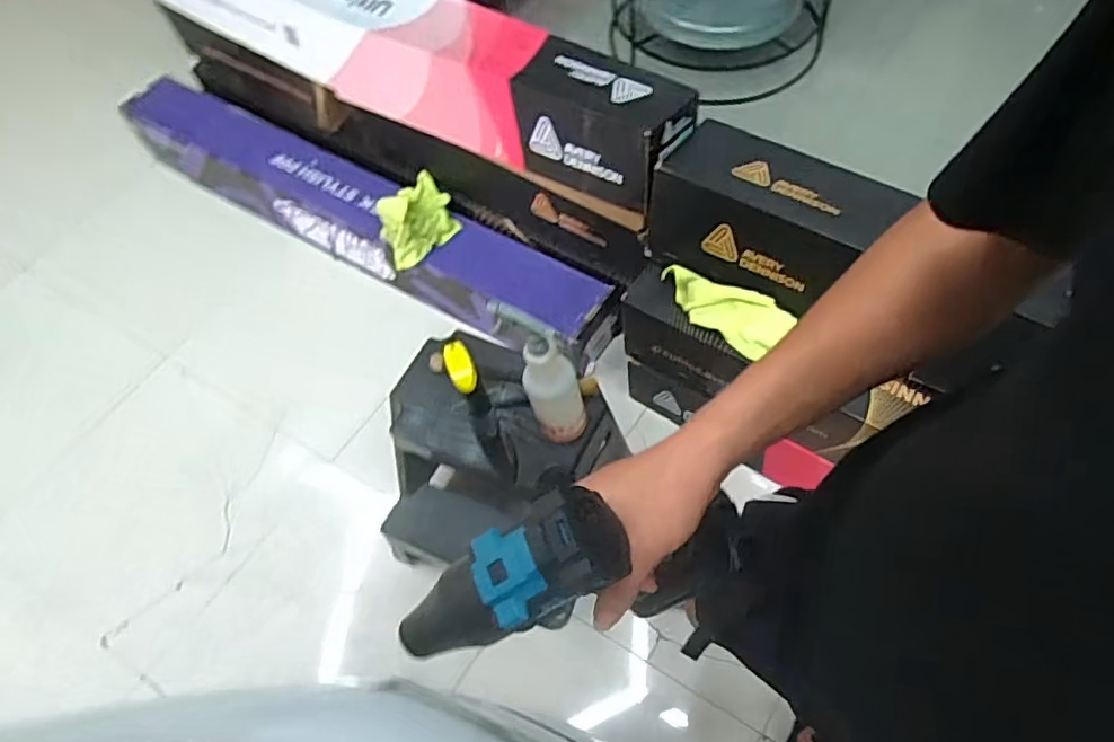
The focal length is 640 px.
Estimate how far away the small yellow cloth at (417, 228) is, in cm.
163.8
